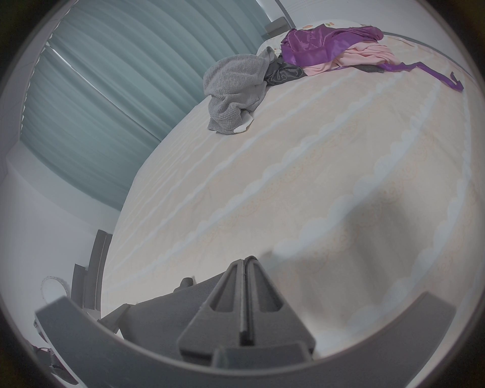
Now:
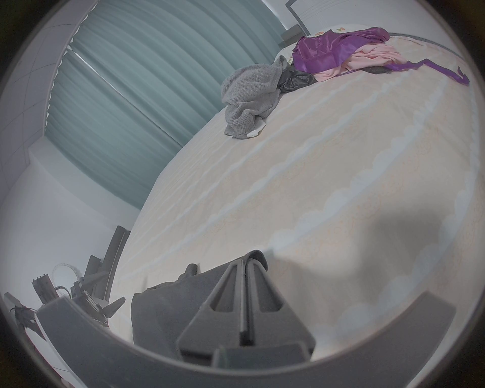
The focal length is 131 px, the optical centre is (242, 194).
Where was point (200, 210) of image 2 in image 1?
[187, 216]
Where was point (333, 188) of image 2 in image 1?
[335, 194]
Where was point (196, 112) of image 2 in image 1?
[175, 105]
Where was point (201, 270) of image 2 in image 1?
[197, 282]
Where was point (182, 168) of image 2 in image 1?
[162, 166]
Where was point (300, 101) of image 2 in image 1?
[290, 95]
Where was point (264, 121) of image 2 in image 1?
[251, 115]
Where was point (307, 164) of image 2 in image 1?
[306, 166]
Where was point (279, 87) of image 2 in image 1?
[266, 79]
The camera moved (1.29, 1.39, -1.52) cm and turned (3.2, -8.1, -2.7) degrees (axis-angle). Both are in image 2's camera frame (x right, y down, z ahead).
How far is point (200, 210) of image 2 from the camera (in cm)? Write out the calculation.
Same point in image 1: (187, 216)
Lens distortion: small
With the camera's turn undone = (187, 216) rotated by (-3.2, 8.1, 2.7) degrees = (206, 220)
Disparity in y = 220 − 210 = 10 px
Pixels from centre = 220 − 194 = 26 px
Depth = (focal length × move down − pixels from centre × move ahead) ÷ disparity = (131 × 1.39 − 26 × (-1.52)) ÷ 10 = (182.09 − (-39.52)) ÷ 10 = 221.61 ÷ 10 = 22.2 cm
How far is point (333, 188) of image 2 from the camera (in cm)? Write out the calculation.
Same point in image 1: (335, 194)
Lens distortion: too large to triangulate
Depth by eye ≈ 9.8 cm
